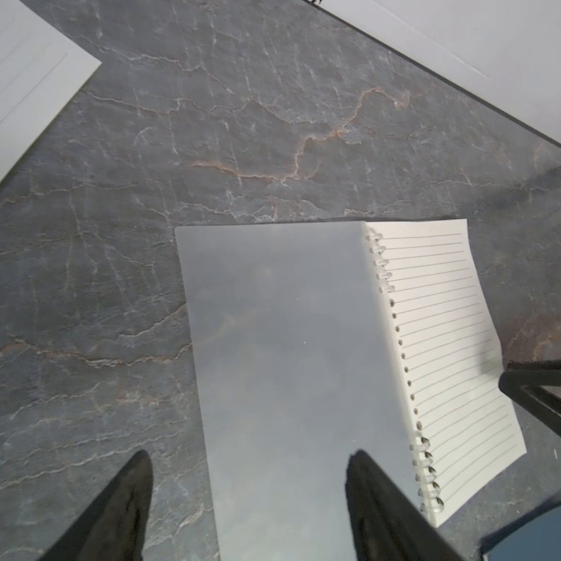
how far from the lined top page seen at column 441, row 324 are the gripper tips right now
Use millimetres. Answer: 242
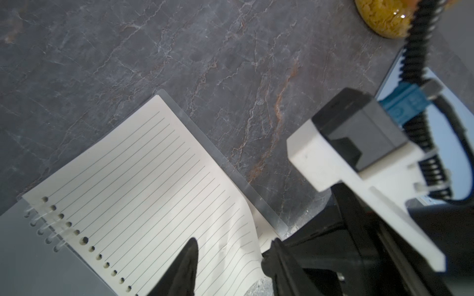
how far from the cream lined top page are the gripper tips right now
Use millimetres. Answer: 118
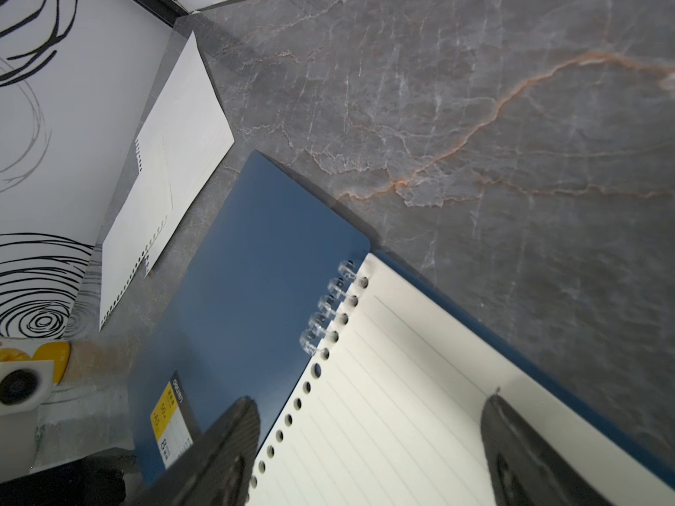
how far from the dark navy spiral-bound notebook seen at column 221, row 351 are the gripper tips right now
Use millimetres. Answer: 143
